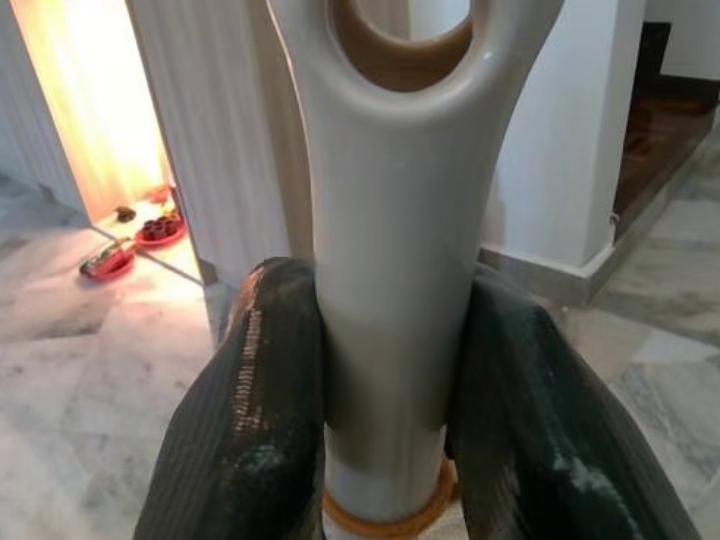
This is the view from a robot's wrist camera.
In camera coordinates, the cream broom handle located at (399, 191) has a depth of 6.5 cm.
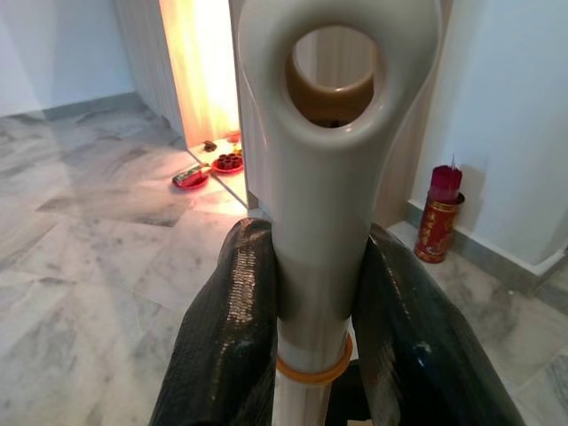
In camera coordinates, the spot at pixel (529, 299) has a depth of 102.5 cm.
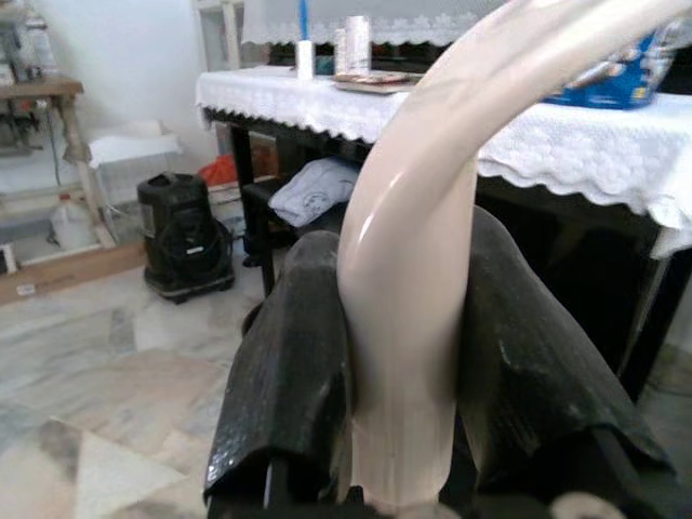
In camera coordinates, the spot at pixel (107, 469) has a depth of 94.8 cm.
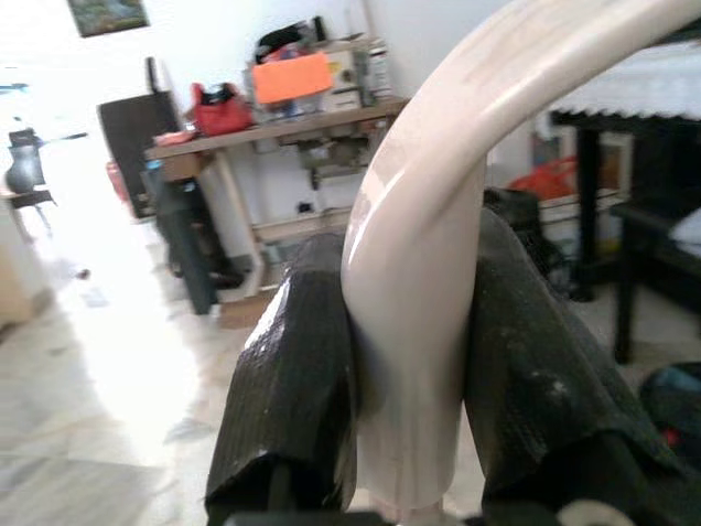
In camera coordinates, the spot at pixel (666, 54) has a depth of 93.1 cm.
